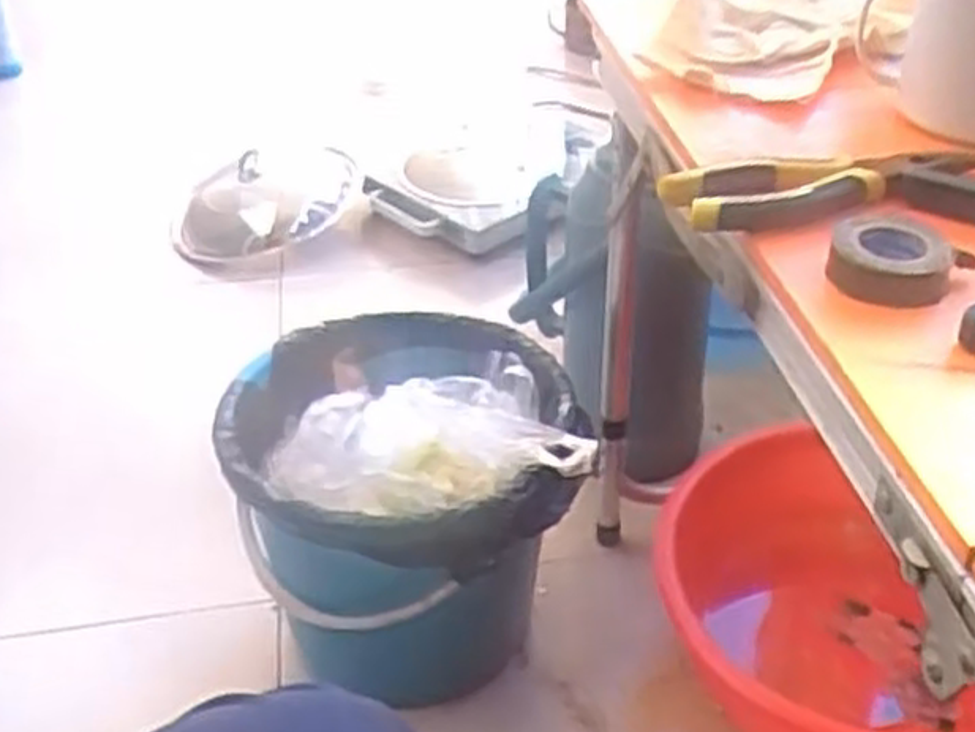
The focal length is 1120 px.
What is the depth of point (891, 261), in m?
0.492
